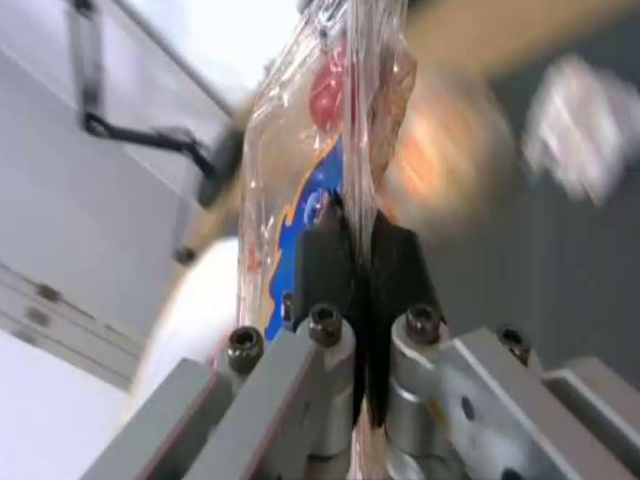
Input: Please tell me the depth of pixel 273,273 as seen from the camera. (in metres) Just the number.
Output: 0.149
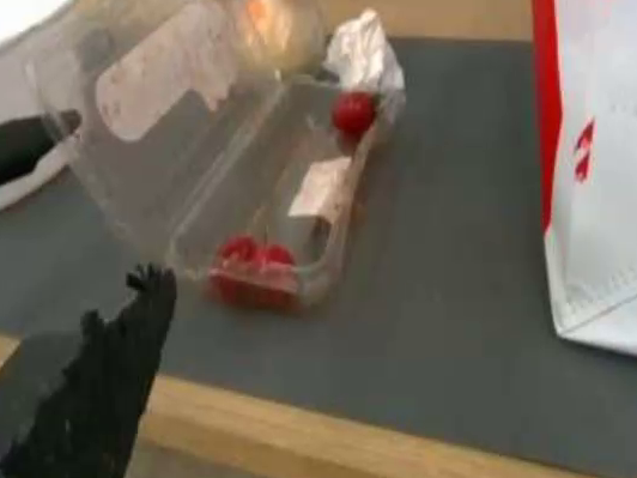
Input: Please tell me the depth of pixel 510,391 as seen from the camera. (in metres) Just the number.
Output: 0.277
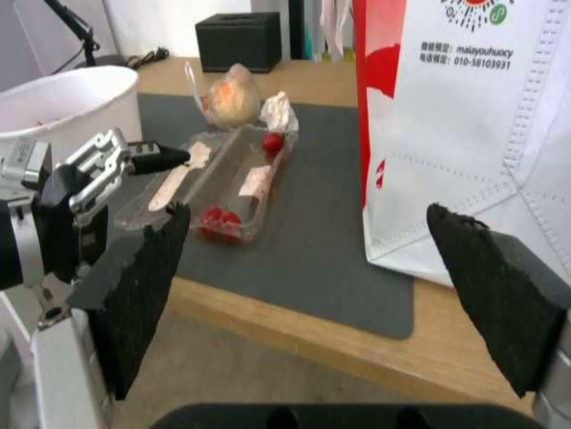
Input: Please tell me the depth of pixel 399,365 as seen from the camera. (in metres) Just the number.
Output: 0.241
